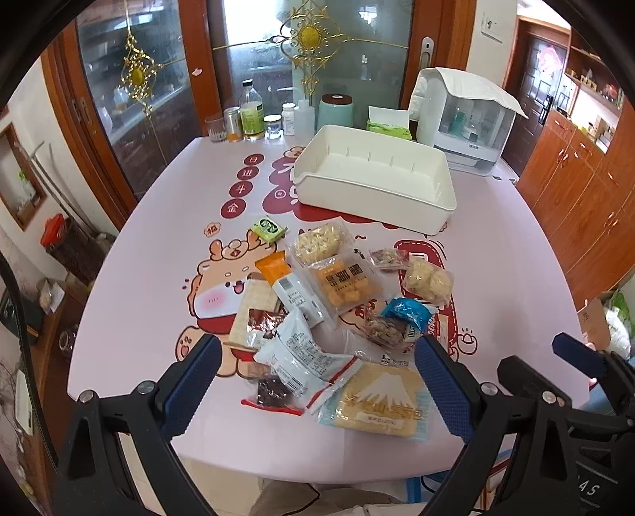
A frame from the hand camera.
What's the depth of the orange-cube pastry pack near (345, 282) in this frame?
33.7 cm
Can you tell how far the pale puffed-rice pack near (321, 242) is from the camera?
39.3 cm
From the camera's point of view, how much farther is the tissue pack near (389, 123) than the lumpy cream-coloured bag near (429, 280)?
24.3 cm
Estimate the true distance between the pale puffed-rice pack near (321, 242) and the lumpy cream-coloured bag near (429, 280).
18.4 cm
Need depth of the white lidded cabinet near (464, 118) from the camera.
47.0 cm
